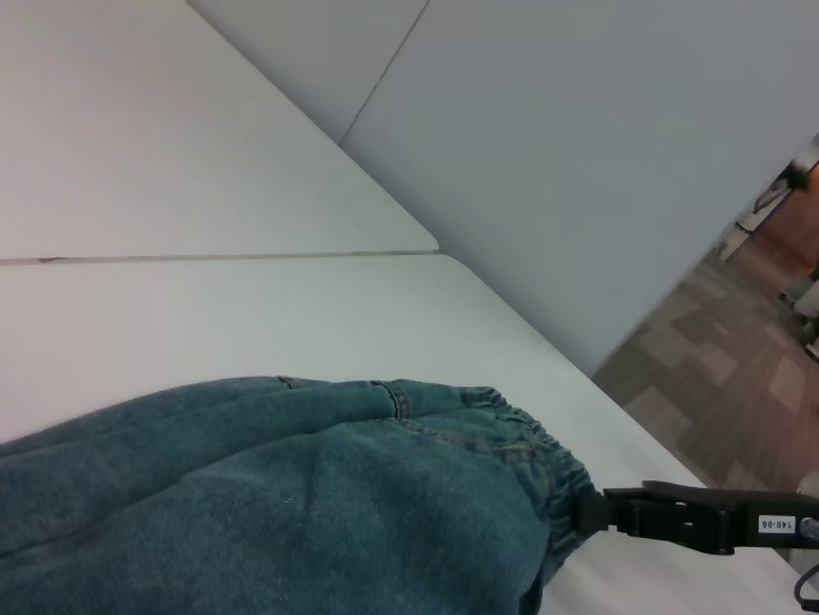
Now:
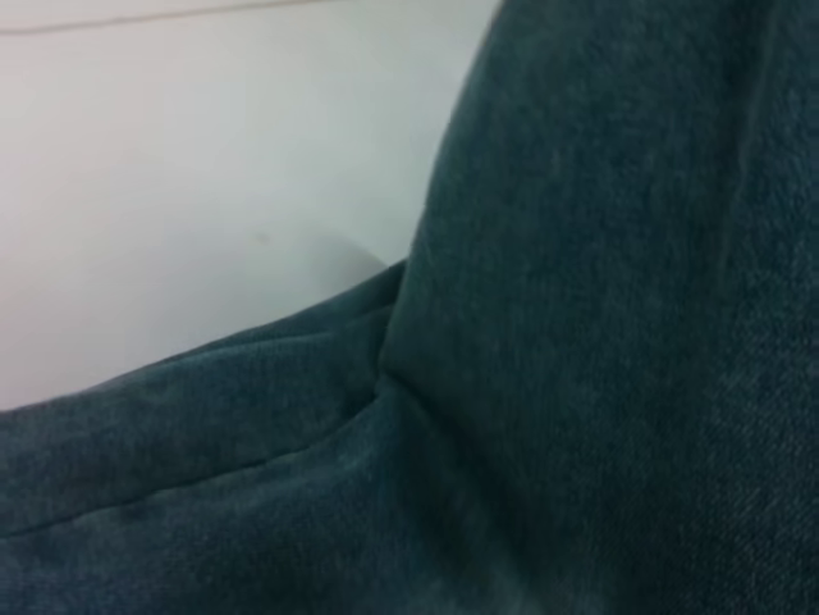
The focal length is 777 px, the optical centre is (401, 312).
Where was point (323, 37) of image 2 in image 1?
[358, 293]
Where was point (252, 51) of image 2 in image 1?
[316, 299]
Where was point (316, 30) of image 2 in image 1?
[353, 286]
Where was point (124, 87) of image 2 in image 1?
[243, 317]
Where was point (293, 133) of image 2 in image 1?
[344, 364]
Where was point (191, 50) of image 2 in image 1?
[279, 293]
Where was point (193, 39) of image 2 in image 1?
[280, 285]
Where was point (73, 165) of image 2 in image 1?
[221, 370]
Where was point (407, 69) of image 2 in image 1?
[411, 324]
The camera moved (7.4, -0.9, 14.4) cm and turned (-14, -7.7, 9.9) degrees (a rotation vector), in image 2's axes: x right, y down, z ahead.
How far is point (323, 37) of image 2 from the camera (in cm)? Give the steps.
In image 1: (358, 293)
Lens distortion: small
With the camera's turn undone = (358, 293) rotated by (14, 7.7, -9.9) degrees = (443, 97)
Shift in x = 443 − 323 = 120 px
Pixels from centre = 443 − 401 = 42 px
Depth = (focal length × move right − pixels from centre × move ahead) / shift = (777 × 7.4 − 42 × 14.4) / 120 = (5749.8 − 604.8) / 120 = 5145 / 120 = 42.9 cm
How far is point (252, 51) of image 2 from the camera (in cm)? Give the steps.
In image 1: (316, 299)
Lens distortion: small
With the camera's turn undone = (316, 299) rotated by (14, 7.7, -9.9) degrees = (402, 112)
Shift in x = 402 − 252 = 150 px
Pixels from centre = 402 − 401 = 1 px
Depth = (focal length × move right − pixels from centre × move ahead) / shift = (777 × 7.4 − 1 × 14.4) / 150 = (5749.8 − 14.4) / 150 = 5735.4 / 150 = 38.2 cm
